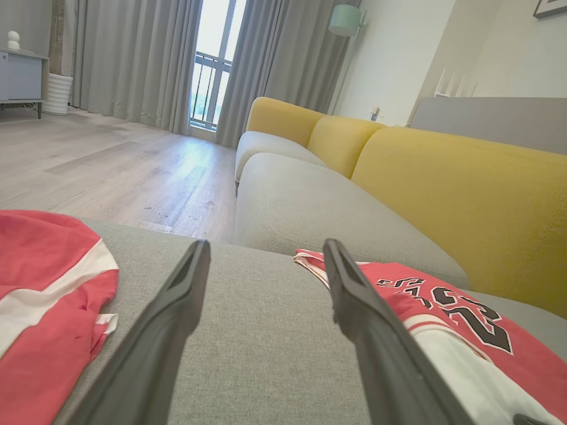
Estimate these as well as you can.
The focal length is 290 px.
Input: With the spot at column 64, row 308 as zero, what's the depth of the spot at column 292, row 202, in millimetres?
Output: 593 millimeters
Input: Compared with the spot at column 562, row 402, is the spot at column 337, row 188 closer to the camera?
Output: Nope
Input: How far is the spot at column 376, row 65 from me, looking through this camera, in millimetres?
Output: 2535 millimeters
Input: From this vantage point, how far off is the spot at column 488, row 18, in millimetres?
Output: 1716 millimeters
Input: how about the spot at column 432, row 137, is it farther than 900 millimeters from the camera
Output: Yep
